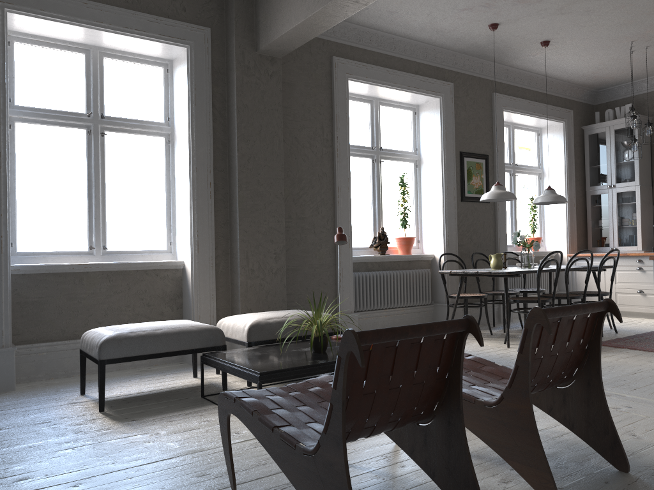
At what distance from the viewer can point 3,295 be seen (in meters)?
4.06

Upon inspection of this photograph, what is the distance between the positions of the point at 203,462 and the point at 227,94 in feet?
11.6

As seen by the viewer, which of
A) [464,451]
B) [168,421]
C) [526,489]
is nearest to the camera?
[464,451]

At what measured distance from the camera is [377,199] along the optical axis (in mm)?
6635

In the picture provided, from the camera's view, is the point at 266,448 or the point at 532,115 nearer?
the point at 266,448

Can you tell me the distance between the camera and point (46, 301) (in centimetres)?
444

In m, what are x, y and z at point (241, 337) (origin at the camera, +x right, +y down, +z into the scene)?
(-0.80, 0.67, 4.10)

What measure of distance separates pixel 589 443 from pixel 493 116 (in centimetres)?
554

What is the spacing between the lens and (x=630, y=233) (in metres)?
7.91

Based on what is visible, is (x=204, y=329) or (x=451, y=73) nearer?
(x=204, y=329)

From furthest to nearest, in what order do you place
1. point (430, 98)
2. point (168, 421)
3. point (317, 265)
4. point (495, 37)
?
point (430, 98) > point (495, 37) > point (317, 265) > point (168, 421)

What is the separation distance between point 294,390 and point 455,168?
4.94 m

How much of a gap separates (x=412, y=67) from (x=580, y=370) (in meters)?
4.80

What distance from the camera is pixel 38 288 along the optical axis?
4412 mm

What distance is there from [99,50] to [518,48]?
4539 mm

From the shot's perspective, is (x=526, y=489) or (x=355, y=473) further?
(x=355, y=473)

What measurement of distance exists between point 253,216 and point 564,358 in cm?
329

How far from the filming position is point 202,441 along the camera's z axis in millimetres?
2841

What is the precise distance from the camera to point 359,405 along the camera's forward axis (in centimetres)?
175

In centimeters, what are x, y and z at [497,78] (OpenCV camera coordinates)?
(190, -218, 738)

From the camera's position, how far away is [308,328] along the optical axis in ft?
12.7

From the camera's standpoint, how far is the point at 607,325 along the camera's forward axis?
6.80 m

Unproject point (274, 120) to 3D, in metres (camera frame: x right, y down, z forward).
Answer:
(-0.71, -1.15, 5.22)
